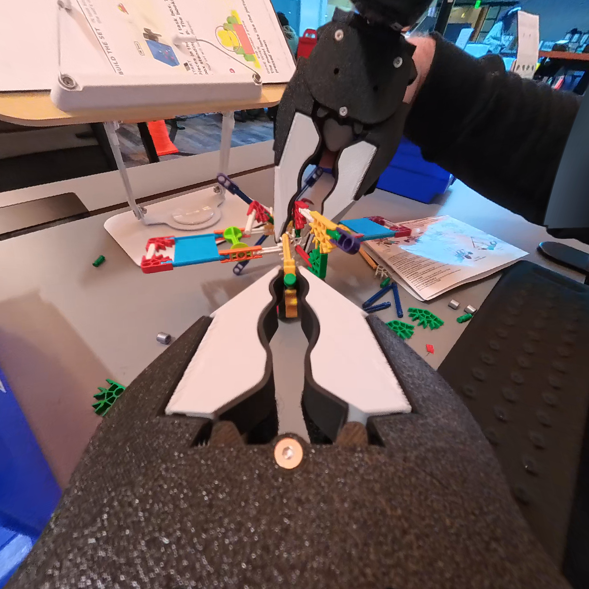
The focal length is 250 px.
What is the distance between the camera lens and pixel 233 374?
0.072 meters

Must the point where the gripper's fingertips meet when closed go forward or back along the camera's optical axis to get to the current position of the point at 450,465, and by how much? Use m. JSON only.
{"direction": "back", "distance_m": 0.099}

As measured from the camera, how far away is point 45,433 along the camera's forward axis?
183 millimetres

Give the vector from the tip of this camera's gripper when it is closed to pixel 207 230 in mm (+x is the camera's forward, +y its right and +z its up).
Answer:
(224, -132, 81)

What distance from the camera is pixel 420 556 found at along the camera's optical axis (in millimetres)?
39

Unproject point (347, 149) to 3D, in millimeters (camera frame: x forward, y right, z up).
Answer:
(193, 41, 113)

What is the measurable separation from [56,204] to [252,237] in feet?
1.120

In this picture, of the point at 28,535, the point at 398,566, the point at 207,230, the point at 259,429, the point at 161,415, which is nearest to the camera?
the point at 398,566

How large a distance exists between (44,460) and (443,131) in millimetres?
433

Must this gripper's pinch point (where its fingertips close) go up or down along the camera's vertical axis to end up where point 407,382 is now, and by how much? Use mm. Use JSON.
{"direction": "down", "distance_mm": 40}

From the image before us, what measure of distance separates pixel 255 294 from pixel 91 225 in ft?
1.338

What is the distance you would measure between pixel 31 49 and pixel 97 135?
1.193 metres

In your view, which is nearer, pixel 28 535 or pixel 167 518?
pixel 167 518

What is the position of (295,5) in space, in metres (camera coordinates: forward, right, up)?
(4.677, 0.015, 5.472)

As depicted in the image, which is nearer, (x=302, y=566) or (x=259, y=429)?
(x=302, y=566)

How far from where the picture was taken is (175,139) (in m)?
3.333

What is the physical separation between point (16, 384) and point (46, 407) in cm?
4.0

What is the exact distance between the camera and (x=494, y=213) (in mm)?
474

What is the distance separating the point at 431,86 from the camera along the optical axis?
0.227 metres

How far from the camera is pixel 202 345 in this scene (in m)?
0.082

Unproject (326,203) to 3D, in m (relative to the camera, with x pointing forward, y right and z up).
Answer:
(0.208, 0.027, 0.076)

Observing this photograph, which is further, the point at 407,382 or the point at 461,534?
the point at 407,382

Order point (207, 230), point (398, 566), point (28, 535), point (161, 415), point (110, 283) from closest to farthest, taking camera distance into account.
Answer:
point (398, 566)
point (161, 415)
point (28, 535)
point (110, 283)
point (207, 230)

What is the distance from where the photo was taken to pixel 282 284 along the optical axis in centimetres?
12.7

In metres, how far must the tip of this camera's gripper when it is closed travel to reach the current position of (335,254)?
0.216

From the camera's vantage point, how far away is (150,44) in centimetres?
25.7

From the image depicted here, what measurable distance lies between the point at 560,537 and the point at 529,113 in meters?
0.333
